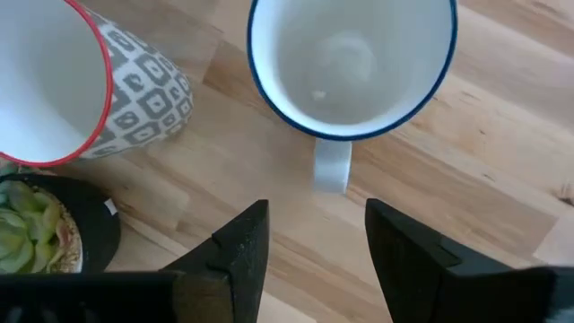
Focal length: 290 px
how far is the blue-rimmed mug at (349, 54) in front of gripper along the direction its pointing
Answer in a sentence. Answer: The axial distance from the jaws to the blue-rimmed mug at (349, 54) is 12.1 centimetres.
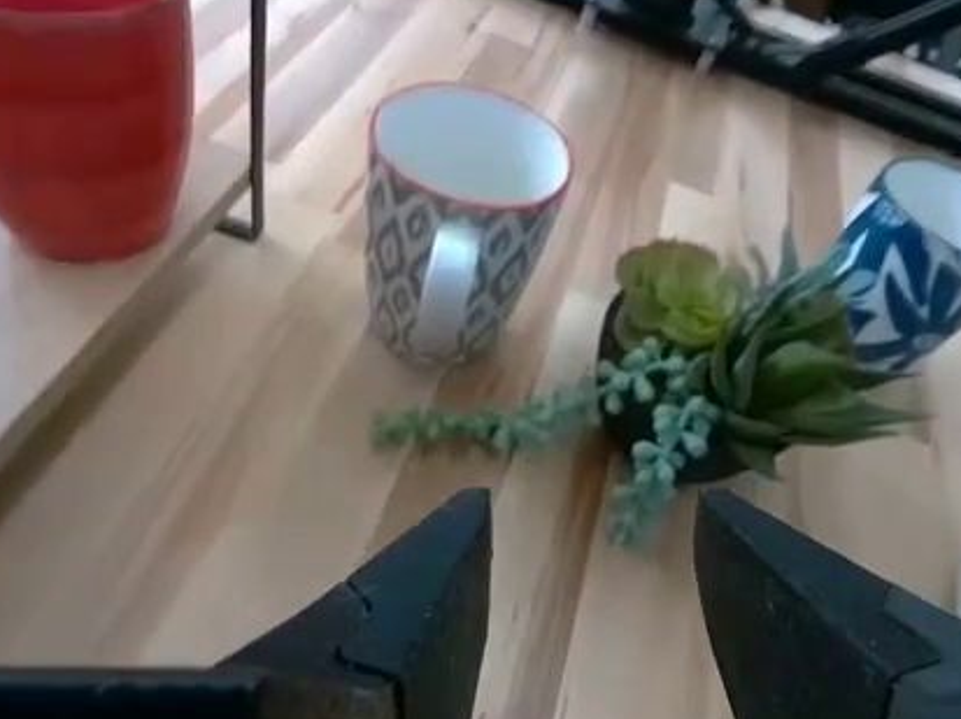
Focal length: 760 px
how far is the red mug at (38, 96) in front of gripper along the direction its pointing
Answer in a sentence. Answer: The axial distance from the jaws to the red mug at (38, 96) is 14.4 centimetres.
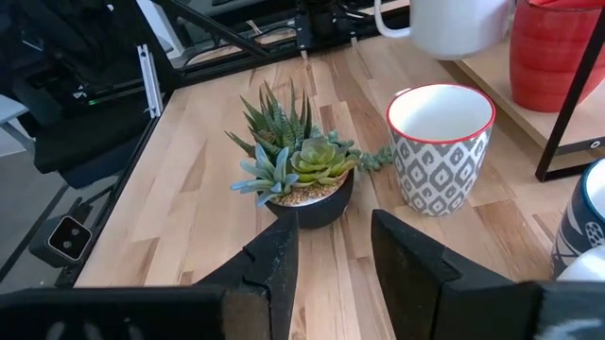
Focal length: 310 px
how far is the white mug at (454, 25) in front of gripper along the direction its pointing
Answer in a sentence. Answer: The axial distance from the jaws to the white mug at (454, 25) is 23.4 centimetres.
